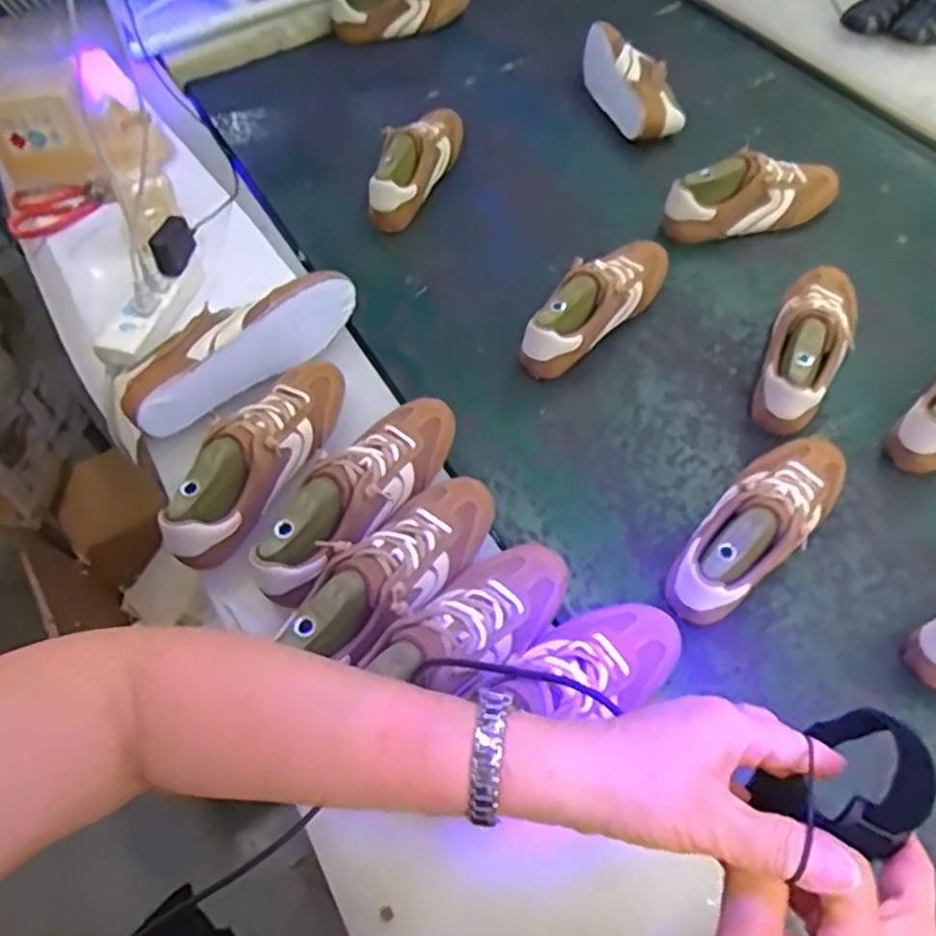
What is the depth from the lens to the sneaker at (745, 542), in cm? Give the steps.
Edge pixels: (828, 440), (684, 620)
True span parallel to the image plane ≈ 21.1 cm
Span in pixels = √((828 - 684)² + (620 - 440)²) = 231 px
Focal length ≈ 730 px
Depth = focal length × true span / span in pixels = 730 × 21.1 / 231 = 66.7 cm
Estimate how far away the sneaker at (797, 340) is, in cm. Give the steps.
Edge pixels: (840, 269), (771, 434)
True span parallel to the image plane ≈ 19.3 cm
Span in pixels = √((840 - 771)² + (434 - 269)²) = 179 px
Depth = focal length × true span / span in pixels = 730 × 19.3 / 179 = 78.7 cm
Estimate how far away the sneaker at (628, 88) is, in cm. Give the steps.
Edge pixels: (590, 26), (679, 132)
True span parallel to the image plane ≈ 20.3 cm
Span in pixels = √((679 - 590)² + (132 - 26)²) = 138 px
Depth = focal length × true span / span in pixels = 730 × 20.3 / 138 = 107.4 cm
